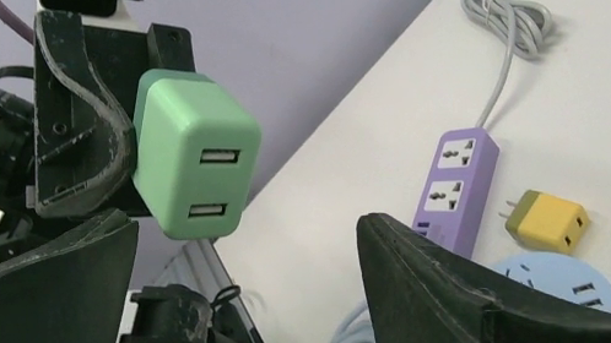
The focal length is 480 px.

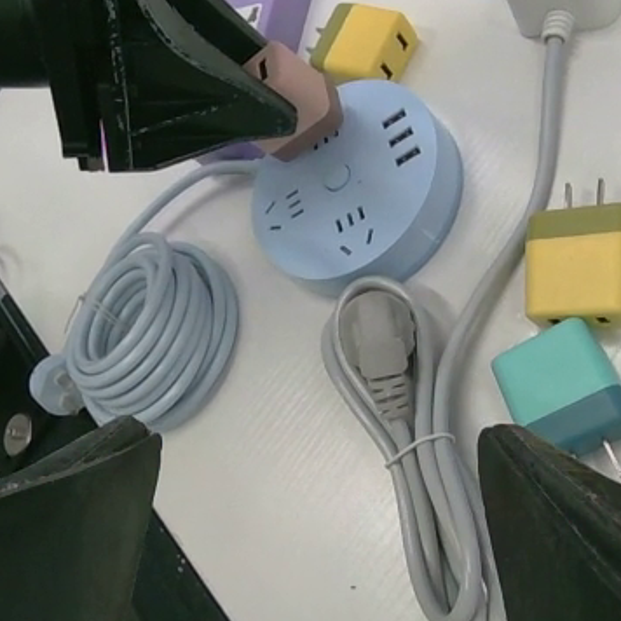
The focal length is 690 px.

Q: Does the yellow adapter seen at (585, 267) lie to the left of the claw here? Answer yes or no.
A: no
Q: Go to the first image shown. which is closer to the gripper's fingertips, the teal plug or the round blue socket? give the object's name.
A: the teal plug
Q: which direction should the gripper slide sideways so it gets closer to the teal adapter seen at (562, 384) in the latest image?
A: right
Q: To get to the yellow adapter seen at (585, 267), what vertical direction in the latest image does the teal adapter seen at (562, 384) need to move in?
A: up
